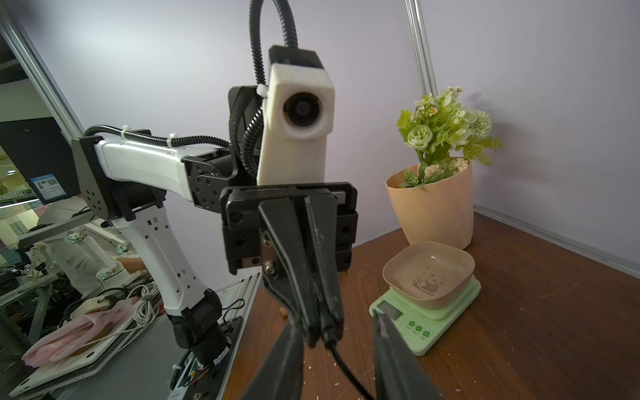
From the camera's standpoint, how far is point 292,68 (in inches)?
4.66

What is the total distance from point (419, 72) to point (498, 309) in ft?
2.053

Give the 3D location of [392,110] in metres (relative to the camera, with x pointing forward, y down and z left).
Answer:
(0.702, -0.265, -0.192)

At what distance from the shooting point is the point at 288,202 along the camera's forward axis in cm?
14.7

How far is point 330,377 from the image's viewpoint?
0.366 meters

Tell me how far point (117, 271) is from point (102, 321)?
2.068 ft

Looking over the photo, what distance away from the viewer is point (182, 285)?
1.423 ft

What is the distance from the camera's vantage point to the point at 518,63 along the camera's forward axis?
1.432 feet

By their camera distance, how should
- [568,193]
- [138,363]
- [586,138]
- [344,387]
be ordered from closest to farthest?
[344,387]
[586,138]
[568,193]
[138,363]

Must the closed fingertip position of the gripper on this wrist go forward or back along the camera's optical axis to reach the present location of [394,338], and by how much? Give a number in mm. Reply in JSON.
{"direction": "back", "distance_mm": 22}

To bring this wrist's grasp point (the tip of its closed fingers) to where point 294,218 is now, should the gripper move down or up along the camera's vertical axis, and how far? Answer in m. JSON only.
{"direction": "up", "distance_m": 0.041}

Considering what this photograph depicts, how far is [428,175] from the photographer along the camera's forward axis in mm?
491

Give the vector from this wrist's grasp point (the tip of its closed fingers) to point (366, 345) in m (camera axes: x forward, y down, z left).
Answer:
(0.299, 0.185, -0.062)

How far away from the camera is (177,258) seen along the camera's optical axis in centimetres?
43.0

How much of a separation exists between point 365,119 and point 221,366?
0.687m

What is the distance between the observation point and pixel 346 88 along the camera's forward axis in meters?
0.665

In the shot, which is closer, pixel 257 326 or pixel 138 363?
pixel 257 326

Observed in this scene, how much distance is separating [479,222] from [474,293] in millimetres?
271

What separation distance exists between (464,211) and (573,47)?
296 millimetres

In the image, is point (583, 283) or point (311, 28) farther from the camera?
point (311, 28)

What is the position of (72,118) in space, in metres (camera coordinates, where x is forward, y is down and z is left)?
(0.585, -0.201, 0.676)

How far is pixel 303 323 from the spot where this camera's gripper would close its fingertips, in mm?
18

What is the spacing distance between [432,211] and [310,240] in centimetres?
41.8

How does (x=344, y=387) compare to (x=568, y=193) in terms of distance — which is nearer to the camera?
(x=344, y=387)

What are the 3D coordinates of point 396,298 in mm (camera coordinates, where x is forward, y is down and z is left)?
(432, 175, -126)

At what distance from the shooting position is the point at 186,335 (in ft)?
1.464

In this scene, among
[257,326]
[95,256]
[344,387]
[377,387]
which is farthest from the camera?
[95,256]
